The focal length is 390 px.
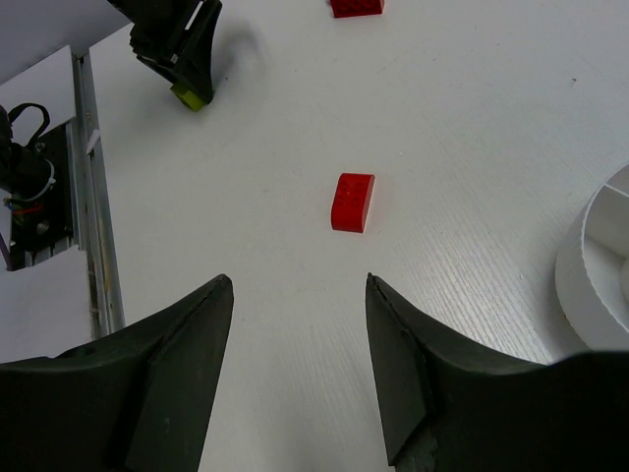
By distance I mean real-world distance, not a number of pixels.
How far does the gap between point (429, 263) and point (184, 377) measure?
0.29m

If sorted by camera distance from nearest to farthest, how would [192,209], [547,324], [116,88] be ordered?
[547,324], [192,209], [116,88]

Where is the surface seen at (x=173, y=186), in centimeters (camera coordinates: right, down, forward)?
(-17.7, -7.0, 48.1)

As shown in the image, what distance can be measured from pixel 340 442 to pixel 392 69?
39.5 centimetres

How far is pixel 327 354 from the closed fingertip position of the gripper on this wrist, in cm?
21.5

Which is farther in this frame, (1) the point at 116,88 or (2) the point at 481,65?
(1) the point at 116,88

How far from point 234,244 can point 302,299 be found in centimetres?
10.4

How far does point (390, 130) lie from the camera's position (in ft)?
1.36

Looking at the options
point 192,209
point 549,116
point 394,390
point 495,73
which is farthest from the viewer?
point 192,209

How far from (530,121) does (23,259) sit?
632 millimetres

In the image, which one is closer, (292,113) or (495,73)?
(495,73)

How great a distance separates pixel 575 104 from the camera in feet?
1.19

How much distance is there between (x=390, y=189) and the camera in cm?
38.9

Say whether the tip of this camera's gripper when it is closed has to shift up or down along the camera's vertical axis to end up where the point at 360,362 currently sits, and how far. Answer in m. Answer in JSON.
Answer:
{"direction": "down", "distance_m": 0.088}

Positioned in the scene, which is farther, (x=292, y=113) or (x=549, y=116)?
(x=292, y=113)

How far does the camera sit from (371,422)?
0.32 m

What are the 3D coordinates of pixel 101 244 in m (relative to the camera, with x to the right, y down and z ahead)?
(-0.270, 0.003, 0.485)

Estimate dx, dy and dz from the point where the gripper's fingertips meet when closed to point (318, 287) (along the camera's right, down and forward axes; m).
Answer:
(0.010, 0.028, 0.223)

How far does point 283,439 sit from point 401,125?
0.33 metres

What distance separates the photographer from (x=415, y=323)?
0.317ft

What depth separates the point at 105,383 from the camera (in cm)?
6.1

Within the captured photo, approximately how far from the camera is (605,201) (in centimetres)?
24.4

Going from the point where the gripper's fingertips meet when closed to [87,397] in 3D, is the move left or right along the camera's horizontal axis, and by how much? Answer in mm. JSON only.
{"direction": "left", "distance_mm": 27}

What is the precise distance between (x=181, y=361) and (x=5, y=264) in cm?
57.7

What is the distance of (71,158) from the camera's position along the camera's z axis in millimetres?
556

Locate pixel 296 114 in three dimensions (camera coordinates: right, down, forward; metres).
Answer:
(-0.022, -0.154, 0.464)

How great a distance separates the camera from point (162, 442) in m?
0.08
